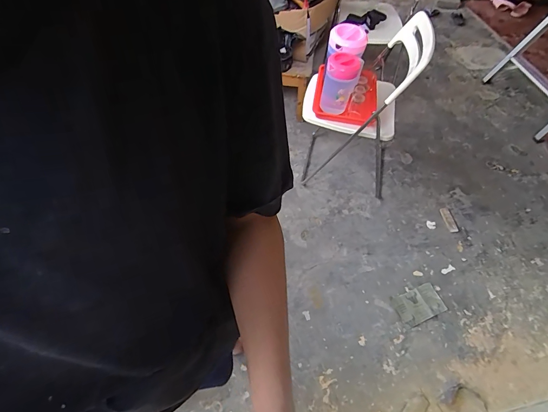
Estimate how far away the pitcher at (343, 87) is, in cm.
133.6
